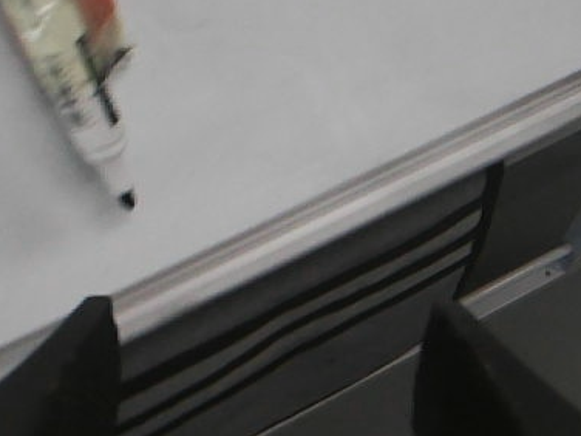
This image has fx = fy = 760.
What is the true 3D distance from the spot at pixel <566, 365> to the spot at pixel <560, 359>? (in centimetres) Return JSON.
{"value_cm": 1.1}
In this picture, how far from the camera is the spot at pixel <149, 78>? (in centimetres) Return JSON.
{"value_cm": 23.3}
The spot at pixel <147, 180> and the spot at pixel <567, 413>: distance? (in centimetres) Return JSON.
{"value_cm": 18.2}
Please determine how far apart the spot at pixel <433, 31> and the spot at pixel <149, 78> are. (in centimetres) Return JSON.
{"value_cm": 10.2}
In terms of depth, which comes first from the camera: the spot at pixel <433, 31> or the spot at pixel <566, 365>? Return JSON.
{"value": "spot at pixel <433, 31>"}
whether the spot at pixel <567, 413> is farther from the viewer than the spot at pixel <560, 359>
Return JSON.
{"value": false}
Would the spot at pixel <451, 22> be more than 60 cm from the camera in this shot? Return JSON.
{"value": false}
